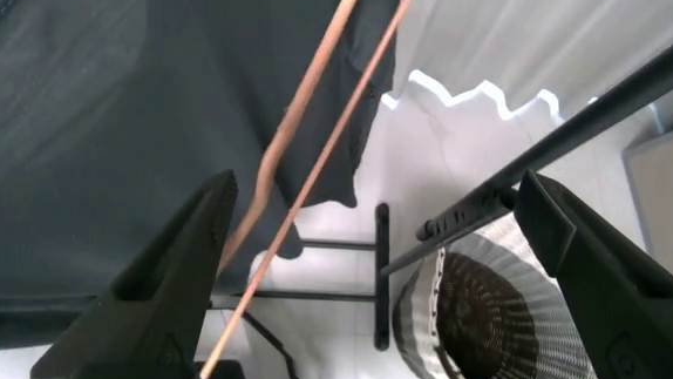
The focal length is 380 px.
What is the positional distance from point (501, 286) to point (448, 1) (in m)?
0.726

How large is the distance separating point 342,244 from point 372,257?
9.4 centimetres

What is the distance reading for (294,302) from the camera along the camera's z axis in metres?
1.038

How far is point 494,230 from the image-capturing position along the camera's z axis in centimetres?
77.7

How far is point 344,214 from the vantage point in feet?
3.717

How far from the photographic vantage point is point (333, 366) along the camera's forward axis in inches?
39.39

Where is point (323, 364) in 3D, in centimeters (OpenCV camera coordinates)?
(-3.4, 46.7, 100.1)

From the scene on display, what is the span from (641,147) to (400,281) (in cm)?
95.6

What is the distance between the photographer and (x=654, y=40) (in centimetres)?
98.4

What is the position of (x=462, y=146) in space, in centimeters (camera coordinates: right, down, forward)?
(42.1, -14.5, 123.9)

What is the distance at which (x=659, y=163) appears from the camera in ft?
3.800

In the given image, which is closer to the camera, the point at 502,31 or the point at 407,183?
the point at 502,31

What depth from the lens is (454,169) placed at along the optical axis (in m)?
1.209

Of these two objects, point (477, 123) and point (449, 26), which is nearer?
point (449, 26)

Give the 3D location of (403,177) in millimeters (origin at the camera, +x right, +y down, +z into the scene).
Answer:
(215, -37, 1185)

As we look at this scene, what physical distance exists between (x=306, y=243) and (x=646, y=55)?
1.116m

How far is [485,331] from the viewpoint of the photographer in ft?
3.264

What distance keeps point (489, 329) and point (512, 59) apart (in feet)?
2.579

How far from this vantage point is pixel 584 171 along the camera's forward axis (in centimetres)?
125.0

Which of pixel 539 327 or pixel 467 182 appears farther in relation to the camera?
pixel 467 182

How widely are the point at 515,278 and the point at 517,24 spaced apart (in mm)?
650
